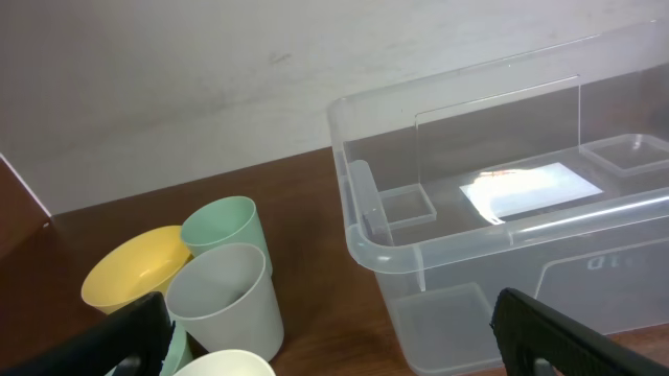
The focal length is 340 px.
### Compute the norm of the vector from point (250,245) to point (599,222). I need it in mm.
roughly 231 mm

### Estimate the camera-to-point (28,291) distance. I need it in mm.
Depth: 452 mm.

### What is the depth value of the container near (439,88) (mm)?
Estimated at 376 mm.

